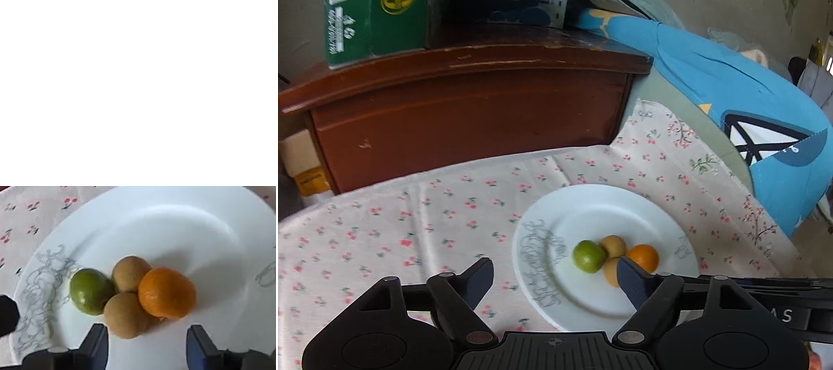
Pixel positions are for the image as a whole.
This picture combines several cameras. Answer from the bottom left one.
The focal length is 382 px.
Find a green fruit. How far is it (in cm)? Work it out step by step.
Position in the image: (91, 291)
Opposite edges: (77, 308), (102, 273)
Apparent size = √((102 - 77)² + (308 - 273)²) = 43 px
True size ≈ 2.9 cm
Depth = focal length × true size / apparent size = 382 × 2.9 / 43 = 25.8 cm
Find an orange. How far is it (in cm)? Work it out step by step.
Position in the image: (166, 292)
Opposite edges: (137, 293), (196, 293)
Apparent size = 196 - 137 = 59 px
True size ≈ 3.5 cm
Depth = focal length × true size / apparent size = 382 × 3.5 / 59 = 22.7 cm
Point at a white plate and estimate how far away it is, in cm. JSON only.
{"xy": [174, 217], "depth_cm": 29.2}
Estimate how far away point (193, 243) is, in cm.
26.9
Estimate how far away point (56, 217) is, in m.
0.35
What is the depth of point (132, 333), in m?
0.23
